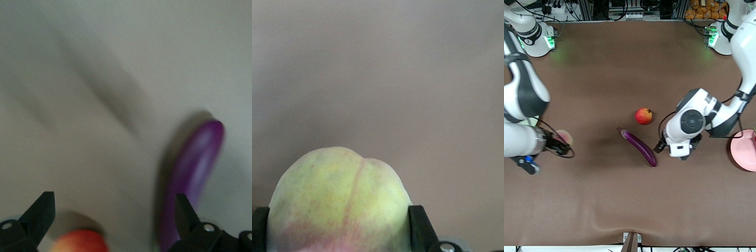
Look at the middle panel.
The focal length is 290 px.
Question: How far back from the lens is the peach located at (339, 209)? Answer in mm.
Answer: About 140mm.

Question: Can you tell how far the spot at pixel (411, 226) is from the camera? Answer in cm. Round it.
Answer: Roughly 15cm.

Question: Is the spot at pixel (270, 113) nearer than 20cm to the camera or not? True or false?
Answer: False

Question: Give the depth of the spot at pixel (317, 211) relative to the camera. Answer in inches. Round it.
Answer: The depth is 5in.

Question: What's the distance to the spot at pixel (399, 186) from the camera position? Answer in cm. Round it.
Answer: 17cm or so.

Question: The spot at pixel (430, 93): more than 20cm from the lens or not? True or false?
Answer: True

